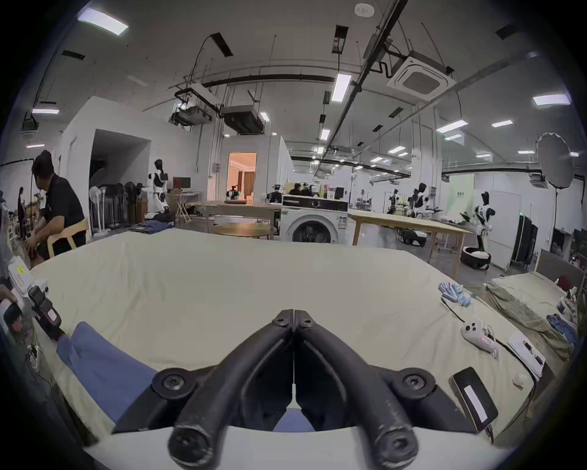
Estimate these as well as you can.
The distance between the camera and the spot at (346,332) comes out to 0.34 m.
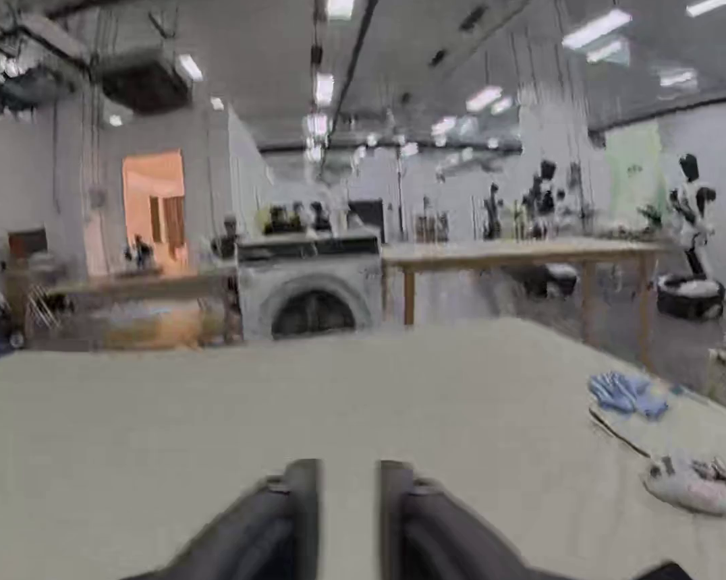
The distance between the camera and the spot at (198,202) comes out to 5.88 m.
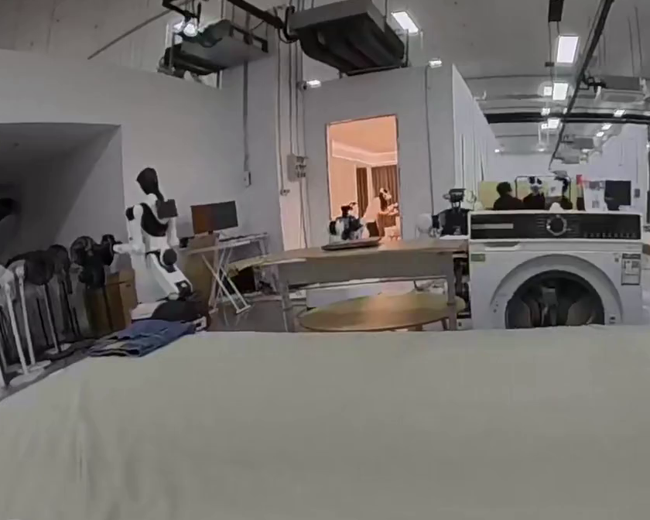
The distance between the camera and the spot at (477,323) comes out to 1.41 m.
